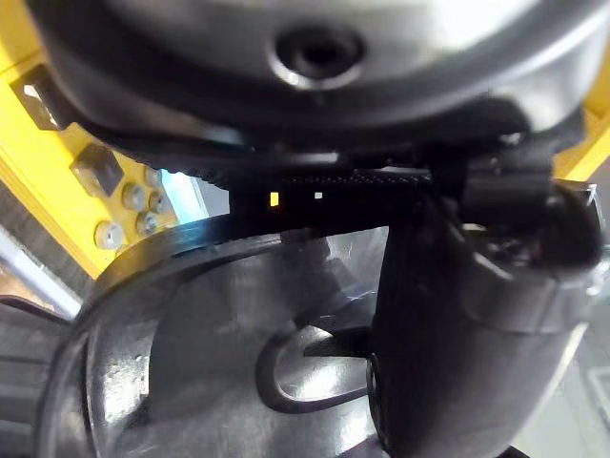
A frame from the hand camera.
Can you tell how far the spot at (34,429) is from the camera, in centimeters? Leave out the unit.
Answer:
7.7
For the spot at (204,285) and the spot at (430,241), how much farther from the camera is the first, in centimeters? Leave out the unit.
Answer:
4.1
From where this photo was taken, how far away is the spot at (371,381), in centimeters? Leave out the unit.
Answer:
9.6
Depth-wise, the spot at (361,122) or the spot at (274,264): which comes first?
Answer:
spot at (361,122)
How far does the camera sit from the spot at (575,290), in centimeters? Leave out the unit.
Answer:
4.5
